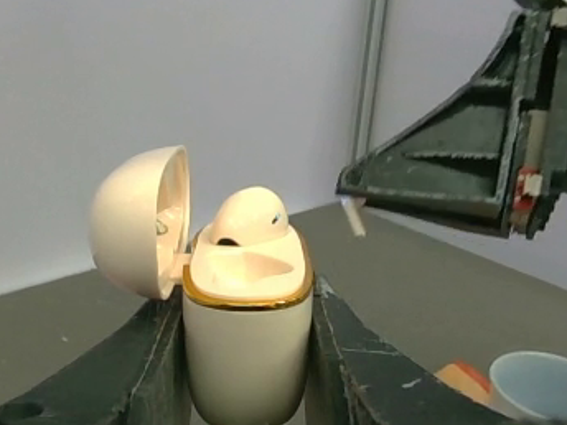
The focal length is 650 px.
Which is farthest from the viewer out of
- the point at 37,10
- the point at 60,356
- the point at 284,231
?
the point at 37,10

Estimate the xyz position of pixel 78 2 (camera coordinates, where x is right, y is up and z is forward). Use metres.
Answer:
(-0.220, 0.226, 0.675)

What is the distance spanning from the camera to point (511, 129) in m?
0.30

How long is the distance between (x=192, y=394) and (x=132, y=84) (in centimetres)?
67.8

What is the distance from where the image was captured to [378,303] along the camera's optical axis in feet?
2.43

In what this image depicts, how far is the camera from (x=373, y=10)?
1.00m

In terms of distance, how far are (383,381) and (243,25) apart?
2.643 feet

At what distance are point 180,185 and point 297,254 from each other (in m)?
0.03

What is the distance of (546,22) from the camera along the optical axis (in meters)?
0.31

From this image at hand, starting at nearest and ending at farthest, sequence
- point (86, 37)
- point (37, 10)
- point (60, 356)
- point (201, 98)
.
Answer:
point (60, 356)
point (37, 10)
point (86, 37)
point (201, 98)

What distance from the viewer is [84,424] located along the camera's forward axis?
6.7cm

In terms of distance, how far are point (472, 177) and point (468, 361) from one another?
0.38m

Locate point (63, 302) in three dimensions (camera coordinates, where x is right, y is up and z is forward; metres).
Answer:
(-0.236, -0.096, 0.678)

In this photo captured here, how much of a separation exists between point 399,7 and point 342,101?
0.17 meters

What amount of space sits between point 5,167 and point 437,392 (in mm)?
676

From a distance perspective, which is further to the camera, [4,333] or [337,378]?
[4,333]

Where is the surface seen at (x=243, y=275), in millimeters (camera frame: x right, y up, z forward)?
(-8, -12, 119)

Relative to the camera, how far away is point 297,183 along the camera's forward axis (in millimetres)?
1016

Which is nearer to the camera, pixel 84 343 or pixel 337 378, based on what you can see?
pixel 337 378

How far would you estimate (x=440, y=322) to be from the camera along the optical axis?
0.71m

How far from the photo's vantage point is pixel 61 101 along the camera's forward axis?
0.70m

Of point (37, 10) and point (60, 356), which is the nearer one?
point (60, 356)

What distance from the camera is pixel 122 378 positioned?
0.09 metres
